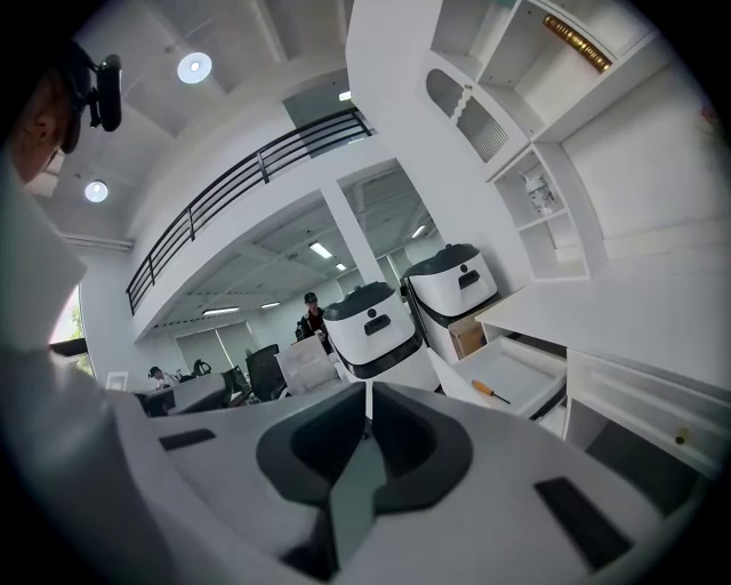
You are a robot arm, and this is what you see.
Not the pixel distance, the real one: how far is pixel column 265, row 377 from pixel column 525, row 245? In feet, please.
7.3 ft.

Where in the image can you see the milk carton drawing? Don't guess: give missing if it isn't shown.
missing

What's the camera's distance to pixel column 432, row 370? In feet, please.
3.6 ft.

